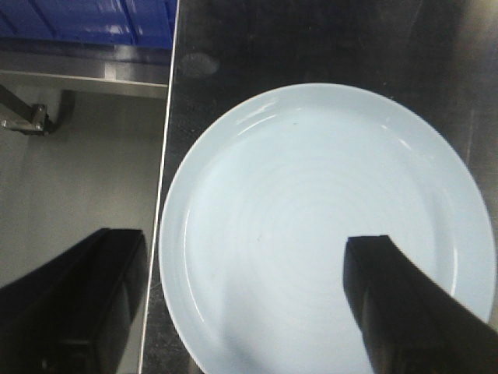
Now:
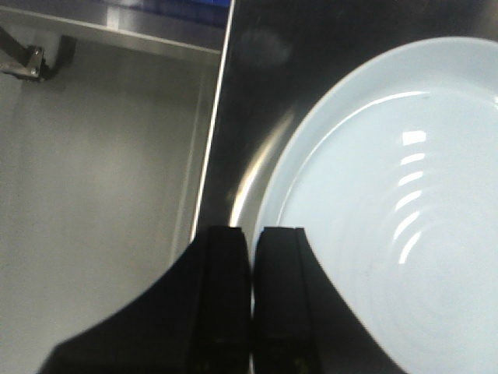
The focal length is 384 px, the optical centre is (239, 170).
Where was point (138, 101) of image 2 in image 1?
[136, 143]
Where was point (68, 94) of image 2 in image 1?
[70, 144]
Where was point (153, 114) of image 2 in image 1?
[150, 153]
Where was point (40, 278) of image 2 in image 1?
hidden
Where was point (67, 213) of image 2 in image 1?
hidden
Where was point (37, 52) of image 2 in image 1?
[41, 109]
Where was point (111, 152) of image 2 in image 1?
[114, 192]
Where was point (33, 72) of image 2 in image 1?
[38, 127]
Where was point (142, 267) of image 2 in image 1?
hidden
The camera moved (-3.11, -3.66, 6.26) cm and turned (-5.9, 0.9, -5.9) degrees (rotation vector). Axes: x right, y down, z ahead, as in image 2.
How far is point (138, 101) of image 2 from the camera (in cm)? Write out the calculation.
Same point in image 1: (136, 143)
Lens distortion: small
With the camera's turn undone = (136, 143) rotated by (5.9, -0.9, 5.9) degrees = (133, 92)
Shift in y = 92 - 101 = -9 px, too small to triangulate
Depth ≈ 97.0 cm
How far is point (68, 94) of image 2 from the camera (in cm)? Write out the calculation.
Same point in image 1: (70, 144)
Lens distortion: small
With the camera's turn undone = (70, 144) rotated by (5.9, -0.9, 5.9) degrees = (66, 86)
Shift in y = 86 - 94 = -8 px, too small to triangulate
Depth ≈ 95.0 cm
